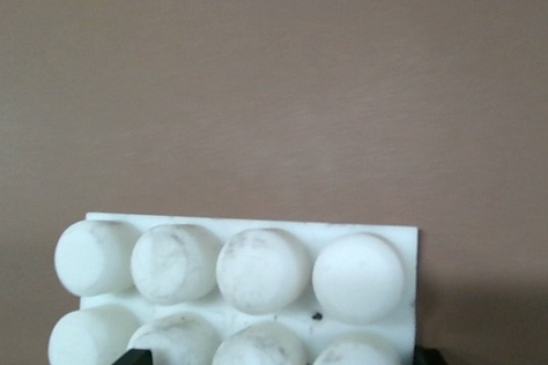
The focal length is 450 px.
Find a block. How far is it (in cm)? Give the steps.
Position in the image: (275, 325)
Edges: (50, 338), (412, 352)
Size in pixels = √((412 − 50)² + (352 − 338)²) = 362 px
Real size ≈ 12.4 cm
Depth = focal length × real size ÷ size in pixels = 450 × 12.4 ÷ 362 = 15.4 cm
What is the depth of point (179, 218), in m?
0.17
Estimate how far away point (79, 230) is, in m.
0.16
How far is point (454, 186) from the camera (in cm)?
14.8
